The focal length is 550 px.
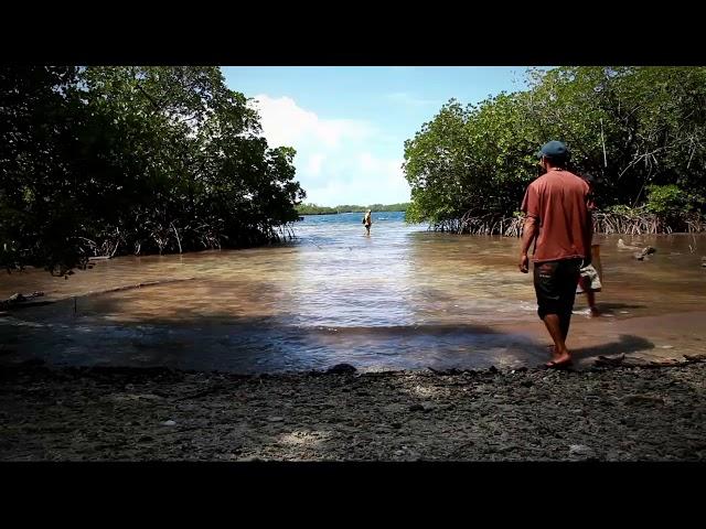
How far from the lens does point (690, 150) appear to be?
24.9 meters

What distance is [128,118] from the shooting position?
6.42m

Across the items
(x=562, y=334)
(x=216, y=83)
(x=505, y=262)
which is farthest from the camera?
(x=216, y=83)

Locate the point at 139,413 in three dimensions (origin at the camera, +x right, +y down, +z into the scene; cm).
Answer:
(-149, 104, 386)

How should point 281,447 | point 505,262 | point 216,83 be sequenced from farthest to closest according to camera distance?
point 216,83
point 505,262
point 281,447

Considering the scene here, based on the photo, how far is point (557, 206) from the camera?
16.8 feet

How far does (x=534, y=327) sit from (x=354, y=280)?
6.62m

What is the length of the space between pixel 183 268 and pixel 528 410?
613 inches

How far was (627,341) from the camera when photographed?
20.1 ft

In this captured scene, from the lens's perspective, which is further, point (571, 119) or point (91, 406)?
point (571, 119)

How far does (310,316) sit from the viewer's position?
854 cm

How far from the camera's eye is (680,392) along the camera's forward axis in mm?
4074

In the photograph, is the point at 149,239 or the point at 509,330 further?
the point at 149,239

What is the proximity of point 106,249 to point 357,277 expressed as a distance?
1515 centimetres

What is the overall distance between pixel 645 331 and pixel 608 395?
9.72 feet

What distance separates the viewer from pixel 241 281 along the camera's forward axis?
44.8ft

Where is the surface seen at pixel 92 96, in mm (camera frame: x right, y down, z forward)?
(-2832, -1826, 6016)

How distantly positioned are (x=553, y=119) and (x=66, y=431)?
2745cm

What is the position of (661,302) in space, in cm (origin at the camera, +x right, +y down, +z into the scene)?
(486, 60, 874)

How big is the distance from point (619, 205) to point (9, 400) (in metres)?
27.3

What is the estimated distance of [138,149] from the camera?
6887mm

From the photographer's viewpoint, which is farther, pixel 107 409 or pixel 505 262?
pixel 505 262

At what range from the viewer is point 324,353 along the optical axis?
623cm
